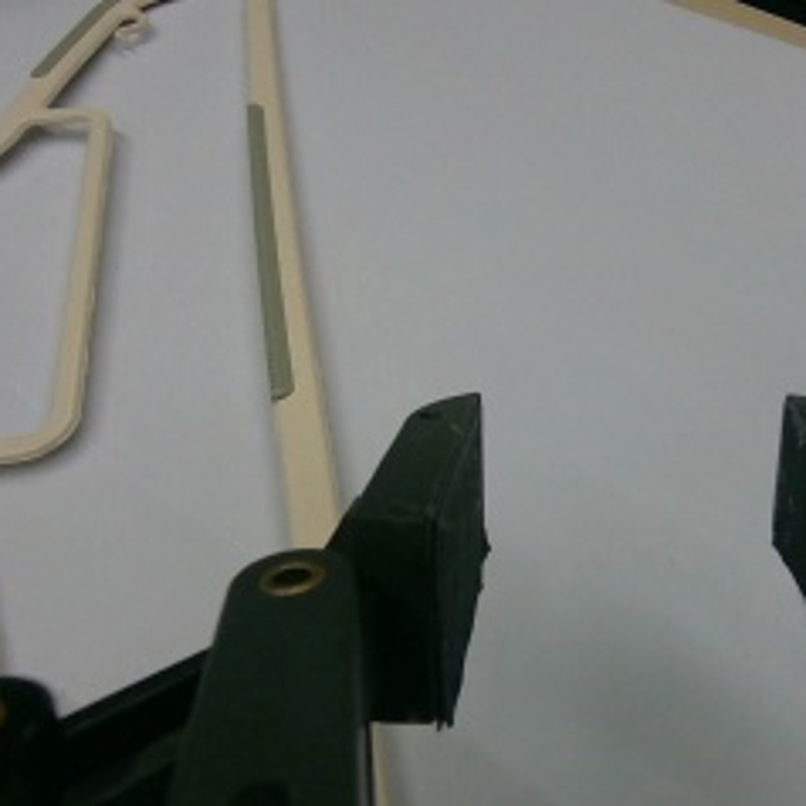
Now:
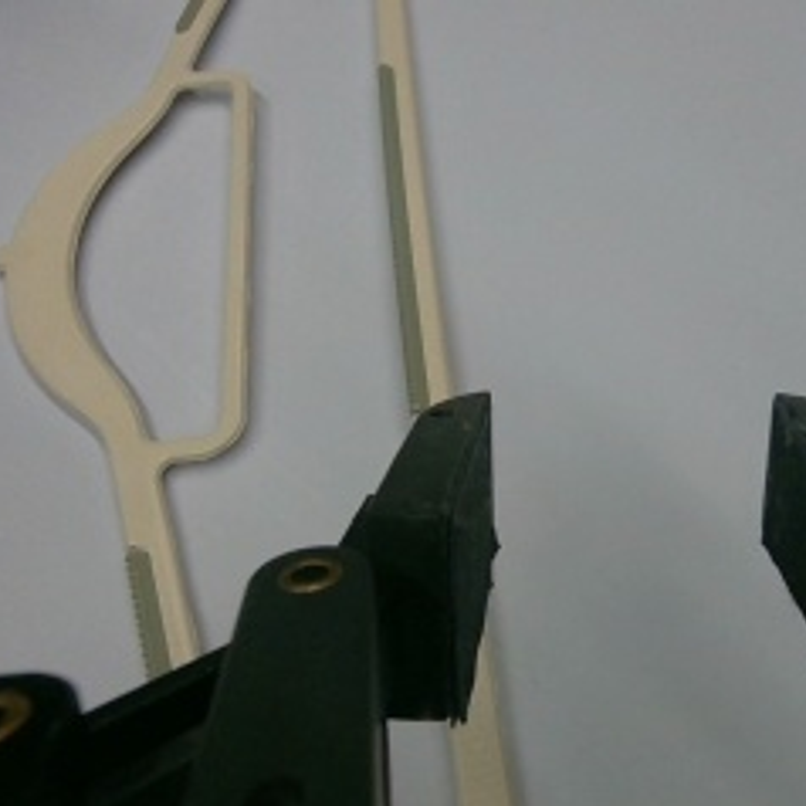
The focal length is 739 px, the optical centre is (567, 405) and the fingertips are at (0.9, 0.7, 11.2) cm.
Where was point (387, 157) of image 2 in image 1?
[255, 180]
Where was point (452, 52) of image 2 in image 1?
[324, 96]
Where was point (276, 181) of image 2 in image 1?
[132, 202]
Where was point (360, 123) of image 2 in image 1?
[227, 152]
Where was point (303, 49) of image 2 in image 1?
[170, 94]
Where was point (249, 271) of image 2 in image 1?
[95, 283]
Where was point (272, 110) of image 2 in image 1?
[134, 146]
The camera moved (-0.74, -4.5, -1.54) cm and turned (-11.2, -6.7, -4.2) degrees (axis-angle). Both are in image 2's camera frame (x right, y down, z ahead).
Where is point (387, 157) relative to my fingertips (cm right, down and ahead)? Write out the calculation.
Match in image 1: (255, 180)
Lens distortion: small
Corrected for the turn = (255, 180) rotated by (11.2, 6.7, 4.2) degrees = (354, 3)
Shift in y = 3 - 157 = -154 px
Pixels from centre = 3 - 405 = -402 px
Depth = (focal length * move down - pixels from centre * move ahead) / shift = (739 * (-4.5) - (-402) * (-1.54)) / (-154) = (-3325.5 - 619.08) / (-154) = -3944.58 / (-154) = 25.6 cm
Right of the camera = (x - centre x) * depth / focal length = (387 - 567) * 25.6 / 739 = -6.2 cm
Down from the camera = (y - centre y) * depth / focal length = (157 - 405) * 25.6 / 739 = -8.6 cm
Offset = (right, down, depth) - fingertips = (-6.2, -8.6, 25.6) - (0.9, 0.7, 11.2) = (-7.1, -9.3, 14.4) cm
Between the fingers? no
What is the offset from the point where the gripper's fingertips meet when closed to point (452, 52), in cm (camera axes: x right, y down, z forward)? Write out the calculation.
Match in image 1: (324, 96)
Lens distortion: small
Corrected for the turn = (324, 96) rotated by (11.2, 6.7, 4.2) degrees = (426, -94)
Shift in y = -94 - 52 = -146 px
Pixels from centre = -94 - 405 = -499 px
Depth = (focal length * move down - pixels from centre * move ahead) / shift = (739 * (-4.5) - (-499) * (-1.54)) / (-146) = (-3325.5 - 768.46) / (-146) = -4093.96 / (-146) = 28.0 cm
Right of the camera = (x - centre x) * depth / focal length = (452 - 567) * 28.0 / 739 = -4.4 cm
Down from the camera = (y - centre y) * depth / focal length = (52 - 405) * 28.0 / 739 = -13.4 cm
Offset = (right, down, depth) - fingertips = (-4.4, -13.4, 28.0) - (0.9, 0.7, 11.2) = (-5.3, -14.1, 16.8) cm
Between the fingers? no
